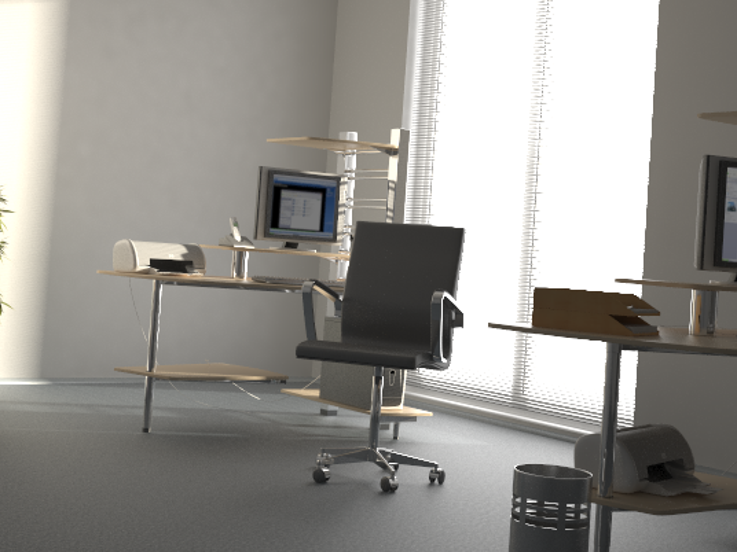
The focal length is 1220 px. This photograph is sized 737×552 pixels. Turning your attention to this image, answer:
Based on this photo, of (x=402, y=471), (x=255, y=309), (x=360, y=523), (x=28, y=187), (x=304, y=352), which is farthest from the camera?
(x=255, y=309)

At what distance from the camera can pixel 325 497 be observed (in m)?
4.55

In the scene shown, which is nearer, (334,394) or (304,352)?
(304,352)

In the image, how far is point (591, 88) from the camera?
6.50 meters

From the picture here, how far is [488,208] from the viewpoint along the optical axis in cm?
729

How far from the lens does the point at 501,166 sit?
721 centimetres

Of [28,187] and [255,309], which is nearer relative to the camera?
[28,187]

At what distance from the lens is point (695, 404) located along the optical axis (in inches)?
230

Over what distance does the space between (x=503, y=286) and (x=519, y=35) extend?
149 cm

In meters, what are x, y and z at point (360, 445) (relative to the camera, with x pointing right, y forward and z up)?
(-0.04, 5.80, -0.80)

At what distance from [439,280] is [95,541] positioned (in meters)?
2.00

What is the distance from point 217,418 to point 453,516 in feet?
7.28

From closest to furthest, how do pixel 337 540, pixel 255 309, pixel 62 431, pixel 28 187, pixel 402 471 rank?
pixel 337 540, pixel 402 471, pixel 62 431, pixel 28 187, pixel 255 309

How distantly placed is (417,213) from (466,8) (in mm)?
1321

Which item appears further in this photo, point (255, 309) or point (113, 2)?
point (255, 309)

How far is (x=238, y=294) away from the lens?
797 centimetres

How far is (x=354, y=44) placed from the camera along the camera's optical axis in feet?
26.7

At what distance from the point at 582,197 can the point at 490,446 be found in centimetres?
145

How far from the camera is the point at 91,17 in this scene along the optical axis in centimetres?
722

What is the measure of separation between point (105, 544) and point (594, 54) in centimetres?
415

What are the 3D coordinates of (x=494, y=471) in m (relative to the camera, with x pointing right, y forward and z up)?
(0.54, 5.38, -0.85)

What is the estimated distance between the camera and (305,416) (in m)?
6.62

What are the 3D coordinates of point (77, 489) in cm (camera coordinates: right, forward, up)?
(-103, 435, -76)
